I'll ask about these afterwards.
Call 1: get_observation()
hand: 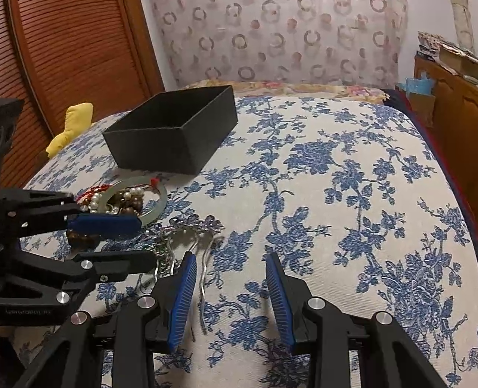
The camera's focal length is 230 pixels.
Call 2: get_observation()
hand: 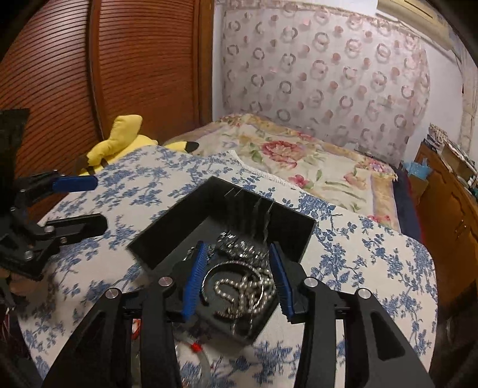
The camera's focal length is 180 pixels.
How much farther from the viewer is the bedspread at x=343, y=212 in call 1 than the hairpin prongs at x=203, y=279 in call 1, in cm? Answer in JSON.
{"answer_cm": 2.4}

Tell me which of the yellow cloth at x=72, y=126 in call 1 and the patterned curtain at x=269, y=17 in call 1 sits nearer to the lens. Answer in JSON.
{"answer": "yellow cloth"}

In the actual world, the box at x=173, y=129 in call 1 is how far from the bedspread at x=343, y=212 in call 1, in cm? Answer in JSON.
{"answer_cm": 16.5}

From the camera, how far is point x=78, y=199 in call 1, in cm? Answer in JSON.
{"answer_cm": 24.6}

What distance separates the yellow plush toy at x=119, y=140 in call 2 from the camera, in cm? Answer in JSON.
{"answer_cm": 51.0}

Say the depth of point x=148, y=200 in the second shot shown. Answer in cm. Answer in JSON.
{"answer_cm": 26.5}

